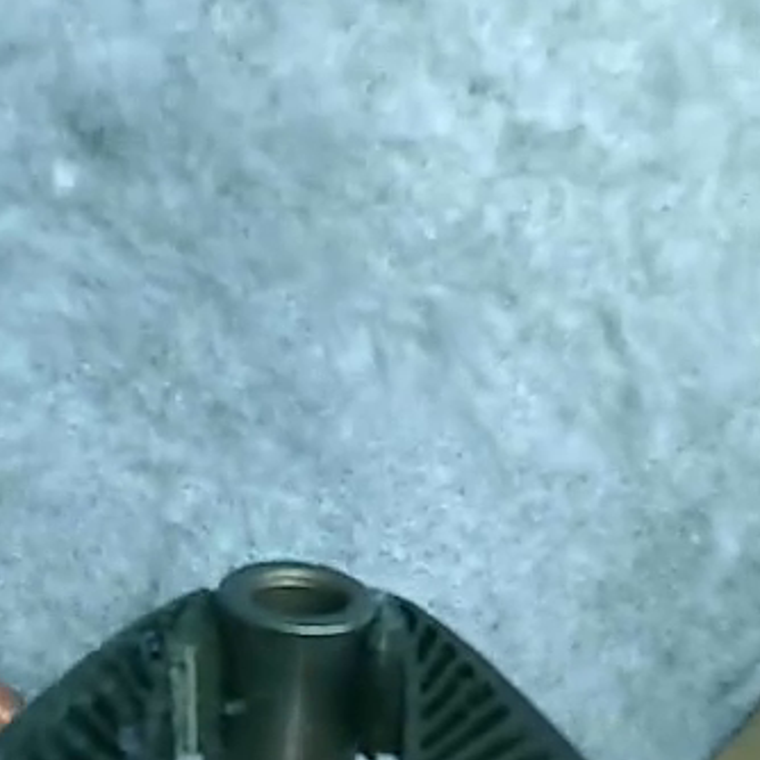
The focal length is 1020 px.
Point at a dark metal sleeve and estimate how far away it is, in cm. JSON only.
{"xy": [315, 704], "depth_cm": 11.6}
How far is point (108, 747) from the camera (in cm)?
9.8
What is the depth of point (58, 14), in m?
0.154
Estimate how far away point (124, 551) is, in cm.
16.8
